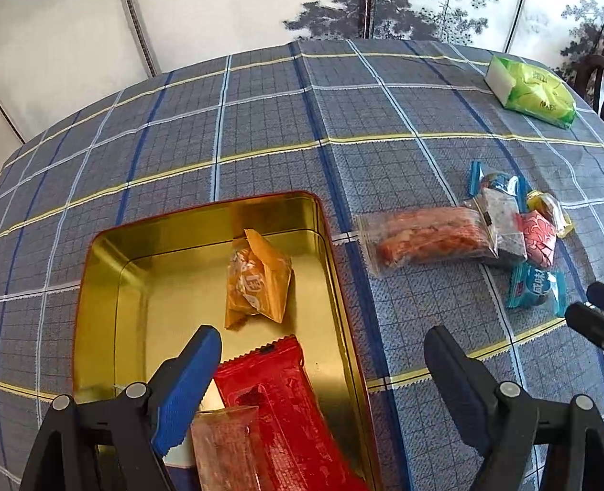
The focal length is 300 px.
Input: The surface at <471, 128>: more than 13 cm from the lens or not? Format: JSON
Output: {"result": true}
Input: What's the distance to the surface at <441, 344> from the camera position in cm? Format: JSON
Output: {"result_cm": 9.3}
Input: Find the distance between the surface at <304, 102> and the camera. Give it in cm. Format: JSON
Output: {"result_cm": 31.9}
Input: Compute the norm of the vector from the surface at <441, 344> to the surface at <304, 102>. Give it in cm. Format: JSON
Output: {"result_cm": 30.9}
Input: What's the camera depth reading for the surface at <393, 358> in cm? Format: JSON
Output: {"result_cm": 17.5}
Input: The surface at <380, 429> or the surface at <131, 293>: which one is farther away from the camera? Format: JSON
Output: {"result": "surface at <131, 293>"}
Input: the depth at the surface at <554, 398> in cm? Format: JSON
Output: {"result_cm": 14.0}
